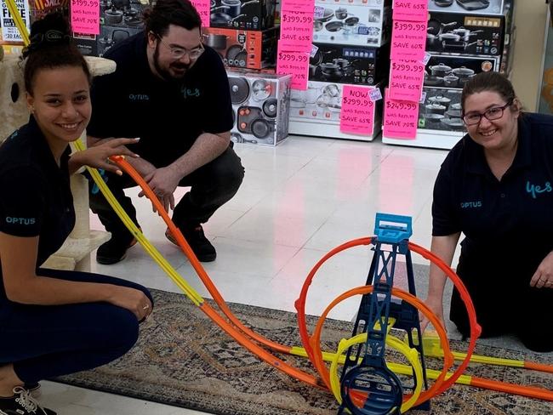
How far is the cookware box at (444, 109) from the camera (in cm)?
457.4
